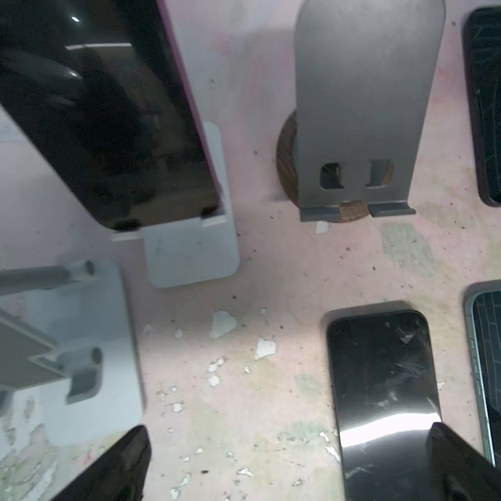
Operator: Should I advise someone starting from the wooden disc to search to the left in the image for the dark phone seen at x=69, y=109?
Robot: Yes
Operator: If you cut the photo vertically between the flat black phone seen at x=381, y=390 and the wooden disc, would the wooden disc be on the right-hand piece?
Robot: No
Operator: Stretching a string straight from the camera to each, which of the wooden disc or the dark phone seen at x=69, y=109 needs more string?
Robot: The wooden disc
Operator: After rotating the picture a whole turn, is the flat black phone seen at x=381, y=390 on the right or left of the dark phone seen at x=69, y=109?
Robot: Right
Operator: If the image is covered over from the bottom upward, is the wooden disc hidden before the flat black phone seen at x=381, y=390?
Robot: No
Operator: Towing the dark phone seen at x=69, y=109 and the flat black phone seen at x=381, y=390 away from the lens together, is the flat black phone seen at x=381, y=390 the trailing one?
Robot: No
